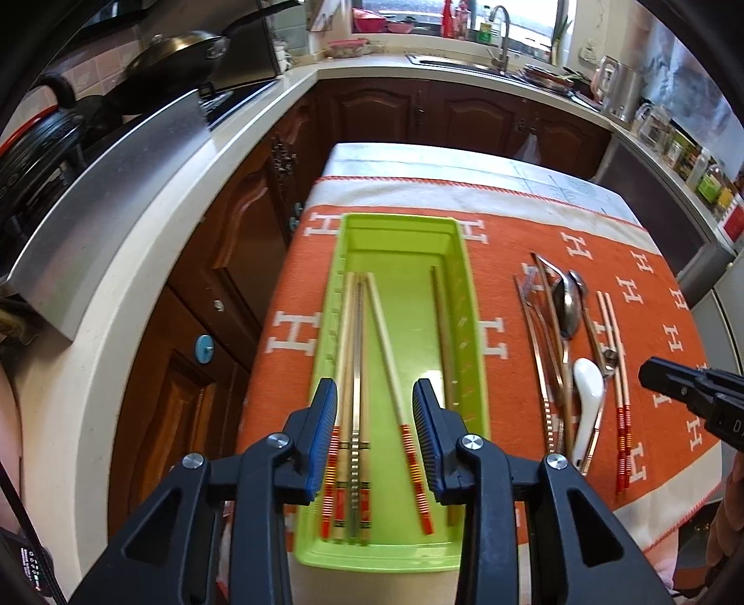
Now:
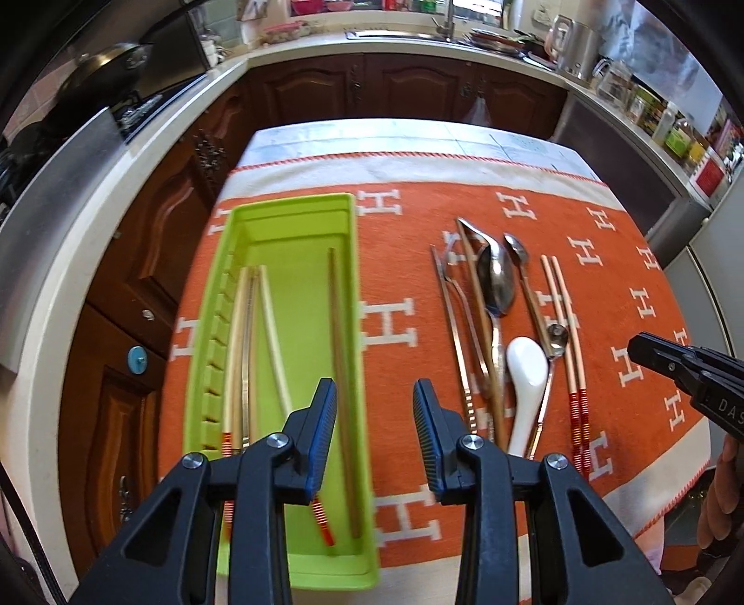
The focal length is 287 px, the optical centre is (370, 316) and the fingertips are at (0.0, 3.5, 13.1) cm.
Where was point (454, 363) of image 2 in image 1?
[535, 375]
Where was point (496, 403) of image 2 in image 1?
[567, 410]
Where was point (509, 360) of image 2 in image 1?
[576, 376]
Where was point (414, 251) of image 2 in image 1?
[500, 277]
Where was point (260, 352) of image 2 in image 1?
[372, 352]
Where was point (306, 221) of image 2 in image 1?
[412, 238]
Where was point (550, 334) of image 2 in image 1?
[605, 358]
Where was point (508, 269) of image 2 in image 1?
[575, 300]
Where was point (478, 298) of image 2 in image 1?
[554, 323]
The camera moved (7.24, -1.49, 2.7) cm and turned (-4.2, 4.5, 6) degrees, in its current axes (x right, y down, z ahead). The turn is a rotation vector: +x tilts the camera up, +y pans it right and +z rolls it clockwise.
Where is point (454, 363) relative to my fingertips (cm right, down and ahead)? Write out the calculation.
Same point in image 1: (535, 375)
Lens distortion: too large to triangulate
Depth by eye ≈ 21.8 cm
Right of the camera ≈ 6.7 cm
Down from the camera ≈ 3.7 cm
From the fingertips = (right, down, depth) - fingertips = (6.7, 3.7, 21.8) - (0.0, 3.5, 13.1) = (6.7, 0.2, 8.7) cm
Would closing now pinch that exact spot? no
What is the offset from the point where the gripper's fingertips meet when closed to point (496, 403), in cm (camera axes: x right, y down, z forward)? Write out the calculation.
Same point in image 1: (567, 410)
Lens distortion: too large to triangulate
Depth by eye ≈ 19.2 cm
Right of the camera ≈ 9.4 cm
Down from the camera ≈ 6.5 cm
From the fingertips = (right, down, depth) - fingertips = (9.4, 6.5, 19.2) - (0.0, 3.5, 13.1) = (9.4, 3.0, 6.1) cm
Would closing now pinch that exact spot? no
